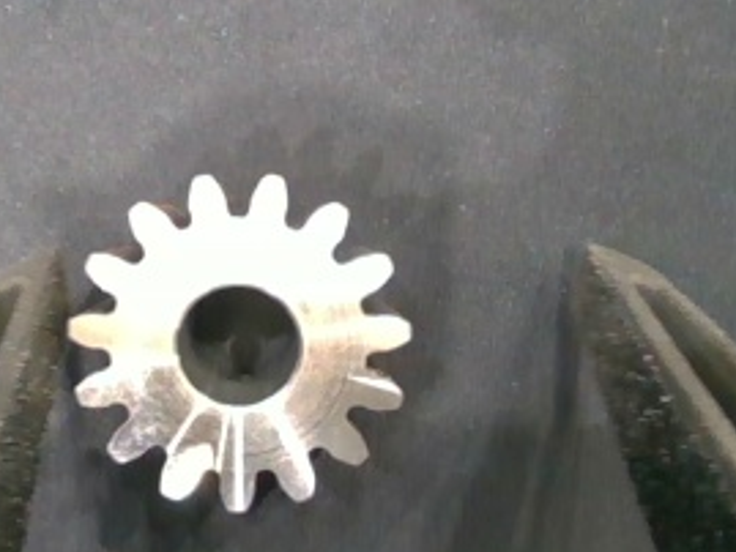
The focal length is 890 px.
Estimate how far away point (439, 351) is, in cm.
13.2
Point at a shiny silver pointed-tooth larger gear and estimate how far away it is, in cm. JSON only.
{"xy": [222, 438], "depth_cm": 10.6}
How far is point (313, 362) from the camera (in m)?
0.105
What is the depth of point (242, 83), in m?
0.129
